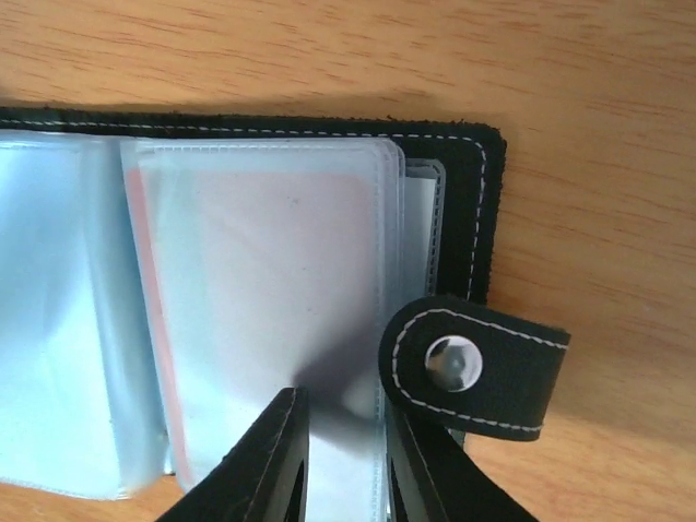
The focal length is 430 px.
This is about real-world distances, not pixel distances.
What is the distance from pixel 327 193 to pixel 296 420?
0.04m

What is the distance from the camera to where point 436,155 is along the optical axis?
0.08 metres

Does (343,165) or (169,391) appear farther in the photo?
(169,391)

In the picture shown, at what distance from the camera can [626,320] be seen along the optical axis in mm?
90

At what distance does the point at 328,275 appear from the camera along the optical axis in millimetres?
85

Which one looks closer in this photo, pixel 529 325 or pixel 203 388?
pixel 529 325

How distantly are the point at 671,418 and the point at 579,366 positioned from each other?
2.3 centimetres

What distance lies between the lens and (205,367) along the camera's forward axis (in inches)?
3.88

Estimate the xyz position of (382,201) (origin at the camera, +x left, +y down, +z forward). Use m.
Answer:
(-0.006, -0.011, 0.079)

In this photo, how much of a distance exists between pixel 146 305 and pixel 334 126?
0.194 ft

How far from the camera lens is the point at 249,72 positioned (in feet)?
0.29

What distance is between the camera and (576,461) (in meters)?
0.10

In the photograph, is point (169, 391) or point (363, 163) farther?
point (169, 391)

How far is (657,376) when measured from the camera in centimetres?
9.2

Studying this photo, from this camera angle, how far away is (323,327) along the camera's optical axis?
88mm

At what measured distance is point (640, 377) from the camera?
93 millimetres

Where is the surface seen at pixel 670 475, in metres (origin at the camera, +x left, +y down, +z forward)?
(-0.074, 0.049, 0.099)

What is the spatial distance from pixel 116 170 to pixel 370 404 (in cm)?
7.4

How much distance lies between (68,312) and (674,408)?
13.8 cm

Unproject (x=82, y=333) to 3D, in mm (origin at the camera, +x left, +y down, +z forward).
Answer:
(62, 17, 99)

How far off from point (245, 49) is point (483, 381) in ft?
0.26
